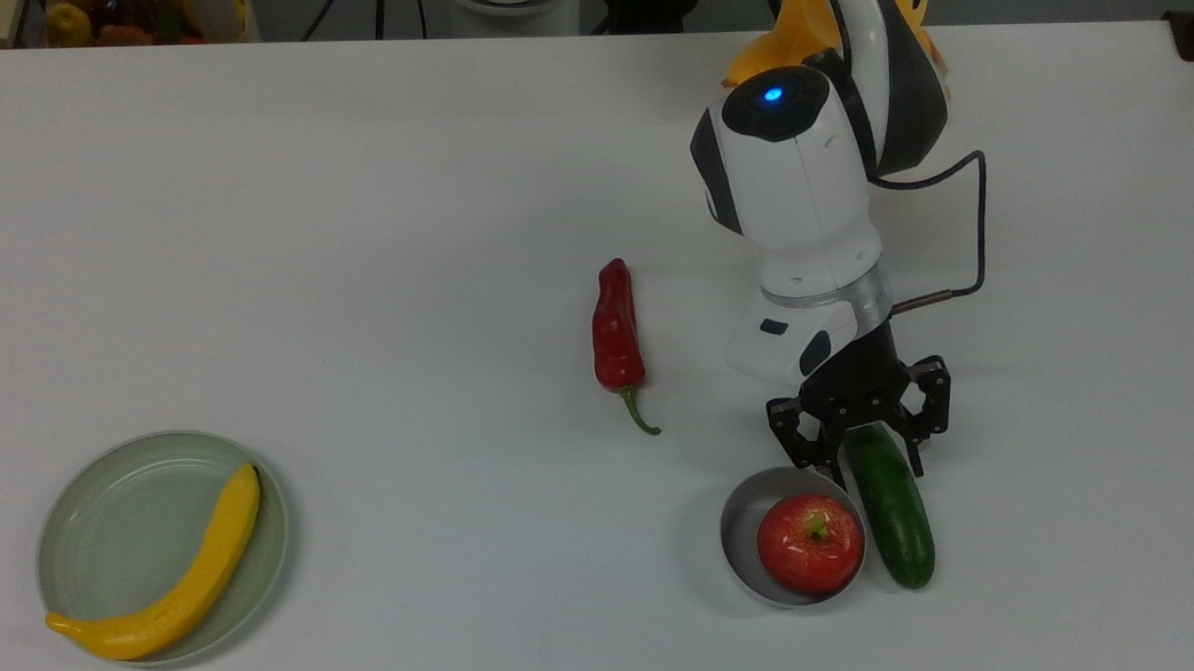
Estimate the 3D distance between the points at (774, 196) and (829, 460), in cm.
26.4
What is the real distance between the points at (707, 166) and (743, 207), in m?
0.062
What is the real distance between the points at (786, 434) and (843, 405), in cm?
5.3
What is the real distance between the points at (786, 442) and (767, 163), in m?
0.260
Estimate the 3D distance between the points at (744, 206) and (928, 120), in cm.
15.4
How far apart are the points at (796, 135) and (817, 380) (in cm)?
20.2
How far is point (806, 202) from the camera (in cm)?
65.0
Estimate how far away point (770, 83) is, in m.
0.657
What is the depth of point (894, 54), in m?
0.708
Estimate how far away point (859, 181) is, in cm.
66.1
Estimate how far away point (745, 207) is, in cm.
67.9
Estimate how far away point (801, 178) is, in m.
0.641
